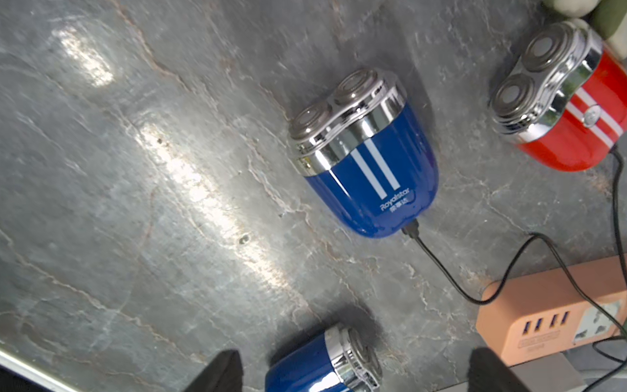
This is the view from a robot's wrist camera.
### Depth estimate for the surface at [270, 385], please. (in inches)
8.2 in

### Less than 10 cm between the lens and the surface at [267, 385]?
No

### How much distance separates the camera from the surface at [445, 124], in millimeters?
168 mm

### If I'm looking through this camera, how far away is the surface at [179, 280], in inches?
7.4 in

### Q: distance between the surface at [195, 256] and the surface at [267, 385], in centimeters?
9.1 cm

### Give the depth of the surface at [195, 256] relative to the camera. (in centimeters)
18.3 cm

